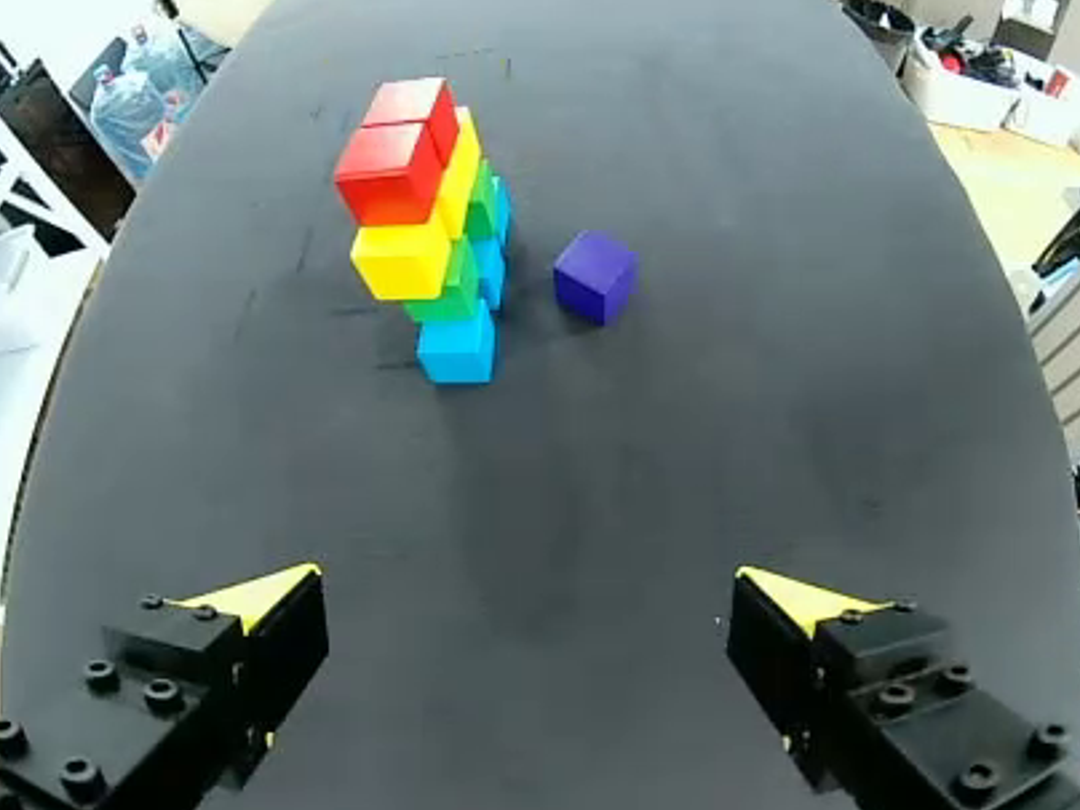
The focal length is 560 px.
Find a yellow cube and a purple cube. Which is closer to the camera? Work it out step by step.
Yellow cube: at (402, 257), depth ≈ 20.9 cm
Purple cube: at (597, 265), depth ≈ 26.9 cm
Comparison: 20.9 < 26.9
Closer: yellow cube
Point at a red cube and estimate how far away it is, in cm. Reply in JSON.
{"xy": [388, 169], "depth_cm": 19.2}
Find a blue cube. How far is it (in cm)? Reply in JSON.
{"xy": [455, 351], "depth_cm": 25.6}
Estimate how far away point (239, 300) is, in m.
0.330
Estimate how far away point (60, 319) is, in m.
1.238
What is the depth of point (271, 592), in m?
0.088
